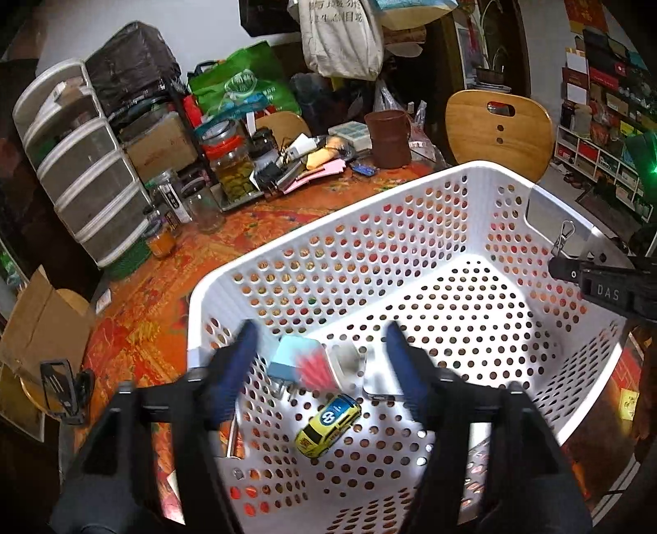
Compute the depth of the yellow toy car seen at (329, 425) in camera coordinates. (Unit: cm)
16.9 centimeters
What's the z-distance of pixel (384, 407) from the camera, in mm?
188 millimeters
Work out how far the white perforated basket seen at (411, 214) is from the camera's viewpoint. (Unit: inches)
9.1 inches
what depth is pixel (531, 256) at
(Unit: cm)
18.8 centimeters
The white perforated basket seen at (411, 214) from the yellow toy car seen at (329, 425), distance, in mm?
204 millimeters
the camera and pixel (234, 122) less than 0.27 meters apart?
no
